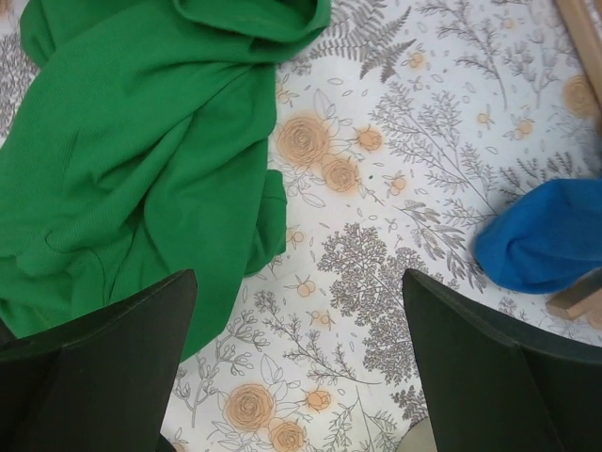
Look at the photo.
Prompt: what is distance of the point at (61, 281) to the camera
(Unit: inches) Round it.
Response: Looks like 10 in.

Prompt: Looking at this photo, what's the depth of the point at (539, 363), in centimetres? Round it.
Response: Somewhere near 6 cm.

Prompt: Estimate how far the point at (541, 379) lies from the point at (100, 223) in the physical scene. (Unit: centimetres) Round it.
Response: Roughly 24 cm.

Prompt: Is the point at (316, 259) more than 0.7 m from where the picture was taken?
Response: No.

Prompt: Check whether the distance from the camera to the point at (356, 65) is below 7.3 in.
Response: No.

